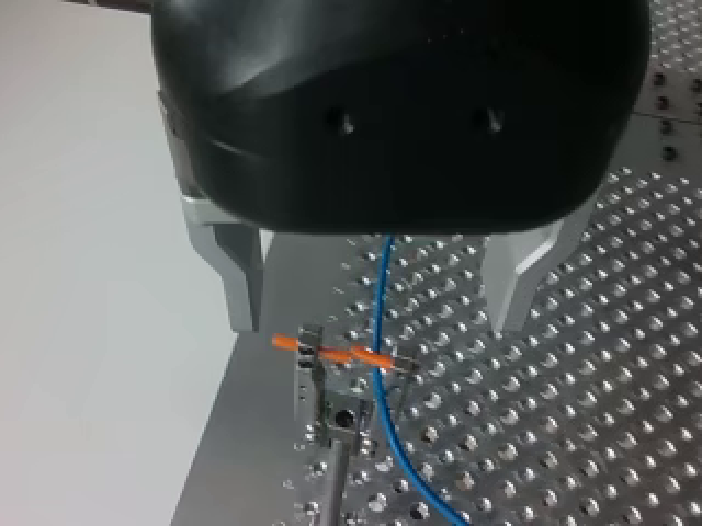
> what depth is the spot at pixel <422, 270> at
Report lengths in centimetres.
~40.8 centimetres
> How much is the distance from the slim post at <330, 483> to the spot at pixel <227, 424>, in centimetres?
~10.9 centimetres
> The spot at pixel <415, 266> vs the spot at pixel <672, 470>, which is nearer the lens?
the spot at pixel <672, 470>
> How far does the camera sit from the slim post at <330, 483>, in centimetres?
~24.6 centimetres
> How far away does the spot at pixel <174, 356> sit from the point where this was shot, in centimetres?
~37.3 centimetres
